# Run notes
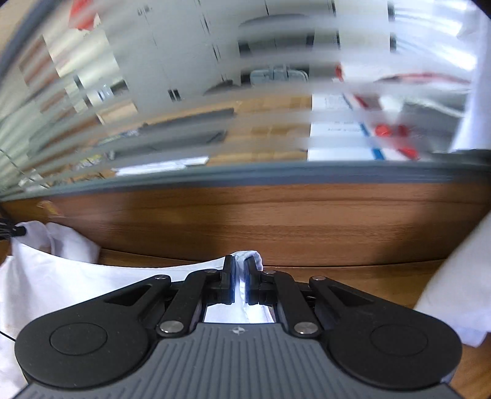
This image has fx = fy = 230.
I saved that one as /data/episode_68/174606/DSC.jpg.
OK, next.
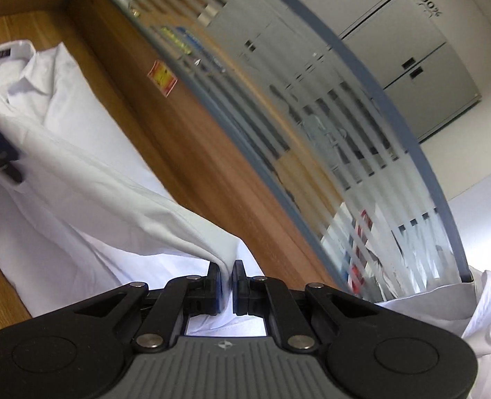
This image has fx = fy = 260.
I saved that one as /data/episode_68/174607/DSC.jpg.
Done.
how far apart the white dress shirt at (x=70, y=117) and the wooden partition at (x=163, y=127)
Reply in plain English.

That's roughly 6.8 in.

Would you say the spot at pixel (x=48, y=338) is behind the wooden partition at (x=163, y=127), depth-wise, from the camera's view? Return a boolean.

False

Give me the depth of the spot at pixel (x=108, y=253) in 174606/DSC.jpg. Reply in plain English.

Depth: 14.4 in.

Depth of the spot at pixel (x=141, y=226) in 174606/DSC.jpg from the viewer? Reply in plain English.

Roughly 10.5 in.

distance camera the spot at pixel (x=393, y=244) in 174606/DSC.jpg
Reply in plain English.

It's roughly 7.9 in from the lens.

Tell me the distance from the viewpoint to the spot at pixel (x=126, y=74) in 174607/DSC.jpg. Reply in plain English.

About 17.0 in.

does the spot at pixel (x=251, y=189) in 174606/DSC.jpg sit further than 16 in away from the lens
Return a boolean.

False

